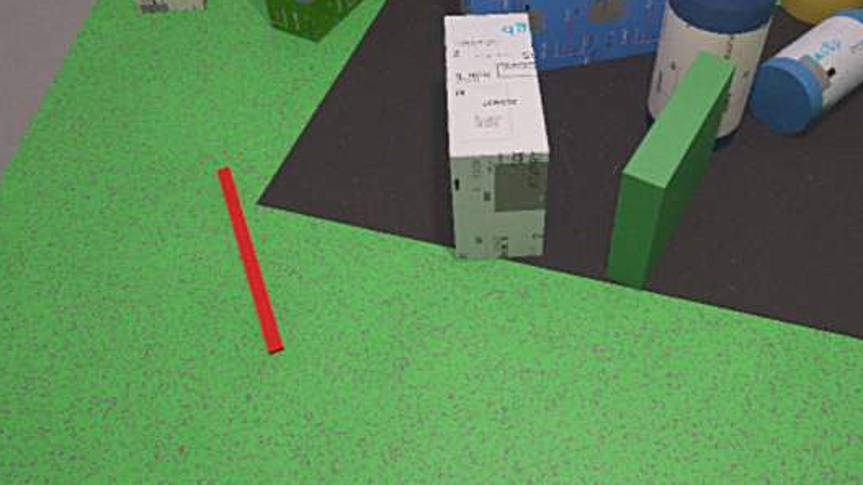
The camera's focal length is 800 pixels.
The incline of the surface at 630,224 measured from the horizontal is 90°.
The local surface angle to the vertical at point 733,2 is 30°.
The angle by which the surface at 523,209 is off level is 90°.
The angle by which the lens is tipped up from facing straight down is 38°.
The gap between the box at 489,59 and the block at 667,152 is 1.7 inches.
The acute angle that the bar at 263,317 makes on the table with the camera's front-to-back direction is 16°.
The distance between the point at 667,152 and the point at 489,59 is 5.1 inches.
